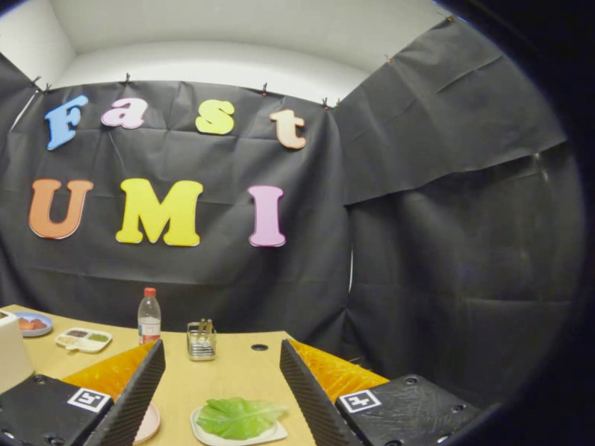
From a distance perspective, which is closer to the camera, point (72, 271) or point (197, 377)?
point (197, 377)

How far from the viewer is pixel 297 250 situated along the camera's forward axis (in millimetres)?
1106

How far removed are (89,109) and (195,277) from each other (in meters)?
1.145

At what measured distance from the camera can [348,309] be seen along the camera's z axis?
1.119 metres

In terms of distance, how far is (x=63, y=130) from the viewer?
65.4cm

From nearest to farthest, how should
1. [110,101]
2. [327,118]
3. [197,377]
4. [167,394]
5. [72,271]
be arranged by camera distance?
[167,394] < [197,377] < [72,271] < [110,101] < [327,118]

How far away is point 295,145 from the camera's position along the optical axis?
120.4cm

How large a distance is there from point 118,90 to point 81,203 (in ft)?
2.544

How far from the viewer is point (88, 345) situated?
14.73 inches

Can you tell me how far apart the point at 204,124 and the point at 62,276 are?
1.049m

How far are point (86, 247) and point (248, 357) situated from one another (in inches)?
31.33

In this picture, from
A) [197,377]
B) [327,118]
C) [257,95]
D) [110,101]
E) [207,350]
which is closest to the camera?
[197,377]

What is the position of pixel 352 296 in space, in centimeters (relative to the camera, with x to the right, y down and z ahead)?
(28.8, 39.9, 111.2)

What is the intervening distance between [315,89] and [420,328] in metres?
1.645

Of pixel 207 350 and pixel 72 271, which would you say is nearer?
pixel 207 350

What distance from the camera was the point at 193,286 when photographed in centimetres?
87.5

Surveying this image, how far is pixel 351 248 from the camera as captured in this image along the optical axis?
3.878ft

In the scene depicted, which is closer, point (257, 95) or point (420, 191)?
point (420, 191)

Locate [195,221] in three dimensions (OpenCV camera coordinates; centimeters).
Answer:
(-41.9, -1.2, 93.9)

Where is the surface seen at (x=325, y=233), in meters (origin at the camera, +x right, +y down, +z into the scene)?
(0.139, 0.058, 1.157)

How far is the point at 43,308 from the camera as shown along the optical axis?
1.618ft

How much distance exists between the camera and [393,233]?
37.80 inches

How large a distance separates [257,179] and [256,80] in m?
0.804
